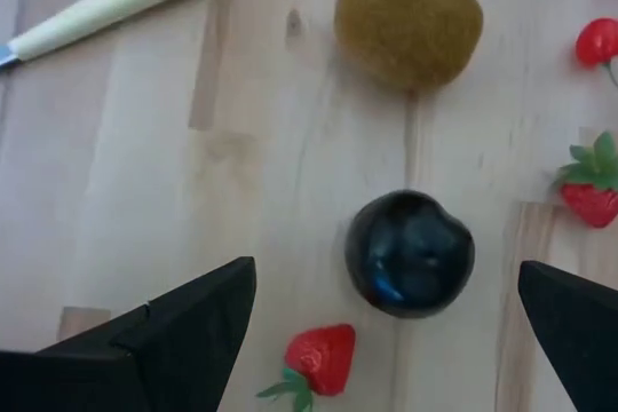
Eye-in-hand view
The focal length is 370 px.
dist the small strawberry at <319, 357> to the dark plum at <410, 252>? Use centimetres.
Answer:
Roughly 6.2 cm in a straight line.
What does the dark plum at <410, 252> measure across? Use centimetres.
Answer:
I'd estimate 5.4 cm.
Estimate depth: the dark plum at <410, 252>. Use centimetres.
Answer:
I'd say 14.7 cm.
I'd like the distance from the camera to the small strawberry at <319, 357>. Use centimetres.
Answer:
Maybe 16.1 cm.
